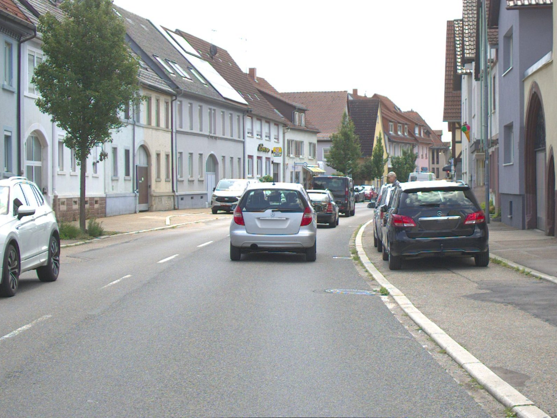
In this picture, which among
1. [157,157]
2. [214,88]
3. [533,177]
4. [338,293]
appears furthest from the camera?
[214,88]

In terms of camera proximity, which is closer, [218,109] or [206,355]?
[206,355]

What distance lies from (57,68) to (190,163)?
112 ft

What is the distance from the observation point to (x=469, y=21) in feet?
207

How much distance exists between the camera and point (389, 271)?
827 inches

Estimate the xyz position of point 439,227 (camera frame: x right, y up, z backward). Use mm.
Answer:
(2767, -324, -20504)

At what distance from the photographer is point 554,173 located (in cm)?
3309

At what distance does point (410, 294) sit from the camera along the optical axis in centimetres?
1659

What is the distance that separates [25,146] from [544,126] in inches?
688

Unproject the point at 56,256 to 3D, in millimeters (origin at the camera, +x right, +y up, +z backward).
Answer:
(-3402, -719, -18322)

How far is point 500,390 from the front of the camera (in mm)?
8923

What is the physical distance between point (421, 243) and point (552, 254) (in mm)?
3837

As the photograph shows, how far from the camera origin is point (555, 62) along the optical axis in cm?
3011

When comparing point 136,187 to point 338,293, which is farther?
point 136,187

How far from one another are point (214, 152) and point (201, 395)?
68219 mm

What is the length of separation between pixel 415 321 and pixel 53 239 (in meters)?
6.93

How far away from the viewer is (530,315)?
45.0 ft

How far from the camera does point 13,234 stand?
16.3m

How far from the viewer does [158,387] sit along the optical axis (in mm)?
8979

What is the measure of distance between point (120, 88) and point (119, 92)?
220 mm

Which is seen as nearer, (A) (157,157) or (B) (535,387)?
(B) (535,387)

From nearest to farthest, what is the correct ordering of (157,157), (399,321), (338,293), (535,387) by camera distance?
(535,387), (399,321), (338,293), (157,157)

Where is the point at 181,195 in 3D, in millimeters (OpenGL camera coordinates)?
(-5582, 758, -68464)
